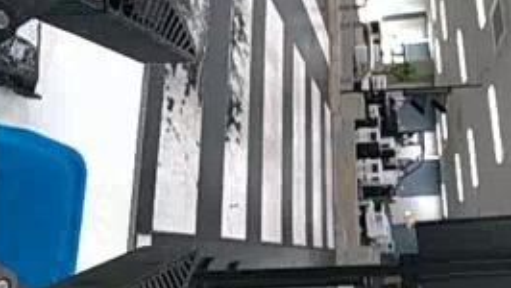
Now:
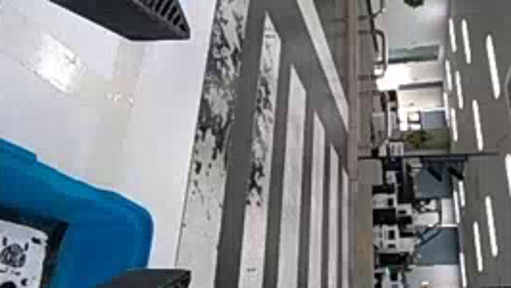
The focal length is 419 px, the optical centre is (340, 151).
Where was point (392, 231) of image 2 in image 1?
[376, 164]
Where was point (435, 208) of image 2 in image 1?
[417, 141]
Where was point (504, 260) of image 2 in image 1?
[484, 190]
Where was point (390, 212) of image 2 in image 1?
[374, 145]
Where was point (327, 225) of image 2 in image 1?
[310, 160]
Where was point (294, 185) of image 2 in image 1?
[275, 121]
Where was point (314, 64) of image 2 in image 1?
out of view
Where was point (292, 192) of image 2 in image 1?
[273, 128]
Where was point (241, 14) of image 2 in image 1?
out of view
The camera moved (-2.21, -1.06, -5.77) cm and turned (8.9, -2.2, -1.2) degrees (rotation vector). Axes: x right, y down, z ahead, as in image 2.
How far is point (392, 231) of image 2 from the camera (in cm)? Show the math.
Same point in image 1: (376, 164)
Lens distortion: small
Corrected for the turn = (376, 164) rotated by (-8.9, 2.2, 1.2) degrees = (392, 231)
Shift in x = 392 - 392 = 0 px, too small to triangulate
Estimated depth ≈ 927.5 cm
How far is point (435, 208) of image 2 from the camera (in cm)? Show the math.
Same point in image 1: (417, 141)
Lens distortion: small
Corrected for the turn = (417, 141) rotated by (-8.9, 2.2, 1.2) degrees = (434, 208)
Shift in x = 434 - 435 = -1 px, too small to triangulate
Estimated depth ≈ 1087.3 cm
